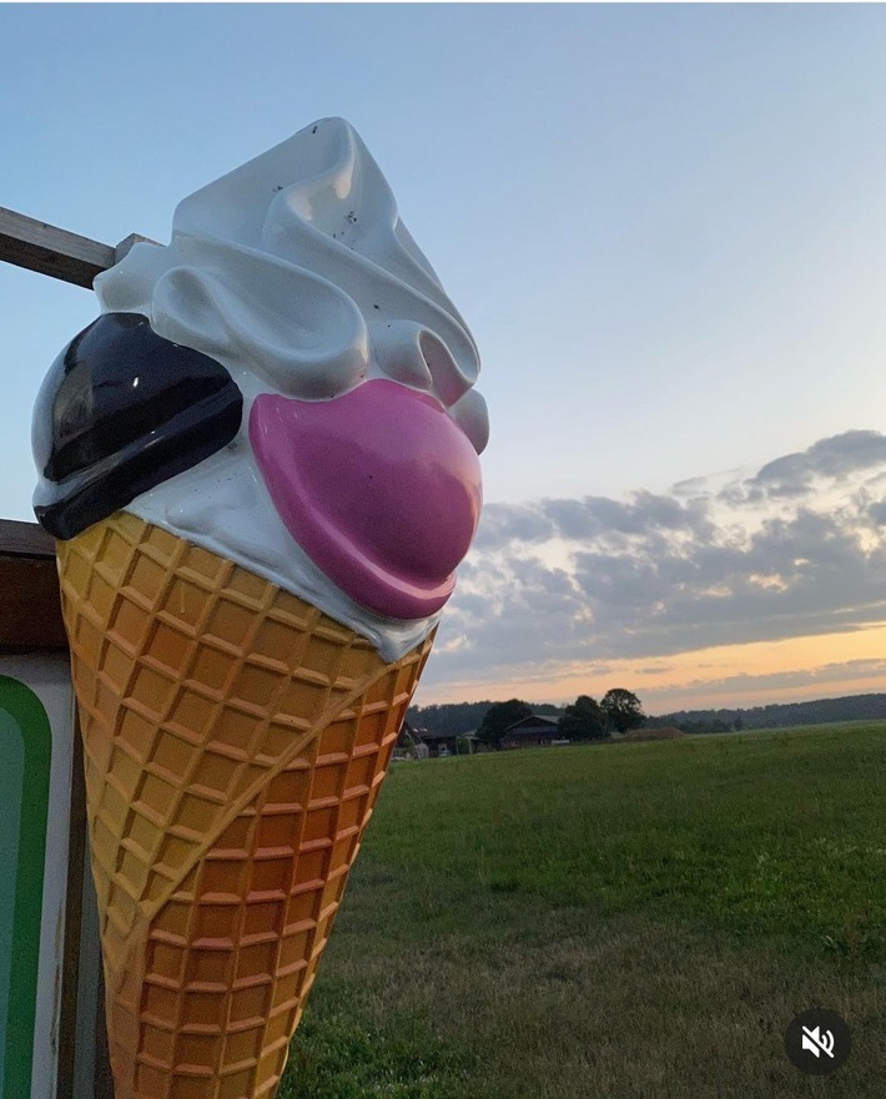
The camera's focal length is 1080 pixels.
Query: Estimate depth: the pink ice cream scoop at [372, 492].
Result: Approximately 4.1 feet
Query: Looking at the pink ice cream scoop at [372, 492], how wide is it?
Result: Approximately 1.0 feet
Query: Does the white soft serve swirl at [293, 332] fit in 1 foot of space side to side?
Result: Nope
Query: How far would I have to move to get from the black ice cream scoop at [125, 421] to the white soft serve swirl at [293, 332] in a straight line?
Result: Approximately 0.8 feet
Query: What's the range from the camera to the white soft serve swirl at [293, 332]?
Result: Approximately 4.3 feet
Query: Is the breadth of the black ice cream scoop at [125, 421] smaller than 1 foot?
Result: Yep
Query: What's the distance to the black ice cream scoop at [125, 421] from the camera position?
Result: Approximately 4.1 feet
